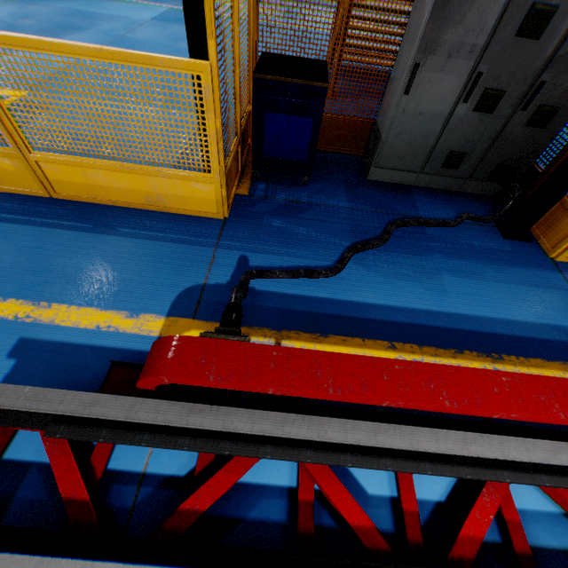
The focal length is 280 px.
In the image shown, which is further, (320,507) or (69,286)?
(69,286)

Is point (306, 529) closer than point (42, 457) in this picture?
Yes

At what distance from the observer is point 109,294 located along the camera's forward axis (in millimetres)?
2570

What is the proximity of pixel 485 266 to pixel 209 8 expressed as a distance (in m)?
3.57

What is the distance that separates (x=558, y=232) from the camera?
3.42m

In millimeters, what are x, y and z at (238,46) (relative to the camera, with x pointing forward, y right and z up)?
(2863, -461, 2394)

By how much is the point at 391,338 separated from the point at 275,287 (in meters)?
1.18

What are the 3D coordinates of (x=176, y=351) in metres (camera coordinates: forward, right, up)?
(1.68, -0.64, -0.40)

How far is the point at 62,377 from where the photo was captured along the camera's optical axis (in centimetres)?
209

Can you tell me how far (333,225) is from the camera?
3.47 meters

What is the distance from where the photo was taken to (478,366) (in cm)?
249

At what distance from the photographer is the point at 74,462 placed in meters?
1.65

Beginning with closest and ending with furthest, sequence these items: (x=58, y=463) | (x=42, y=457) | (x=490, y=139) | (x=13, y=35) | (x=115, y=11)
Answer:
(x=58, y=463) < (x=42, y=457) < (x=13, y=35) < (x=490, y=139) < (x=115, y=11)

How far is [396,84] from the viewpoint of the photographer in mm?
3412

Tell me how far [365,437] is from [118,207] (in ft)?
11.2

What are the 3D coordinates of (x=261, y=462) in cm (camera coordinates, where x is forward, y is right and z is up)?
(189, -15, -119)

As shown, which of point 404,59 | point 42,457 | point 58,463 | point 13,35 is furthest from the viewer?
point 404,59

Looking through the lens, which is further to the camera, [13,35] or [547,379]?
[13,35]

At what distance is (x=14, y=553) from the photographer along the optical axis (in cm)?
126

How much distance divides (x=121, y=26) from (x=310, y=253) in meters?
9.59

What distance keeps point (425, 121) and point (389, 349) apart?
290 centimetres

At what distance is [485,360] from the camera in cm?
253

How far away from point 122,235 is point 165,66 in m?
1.65
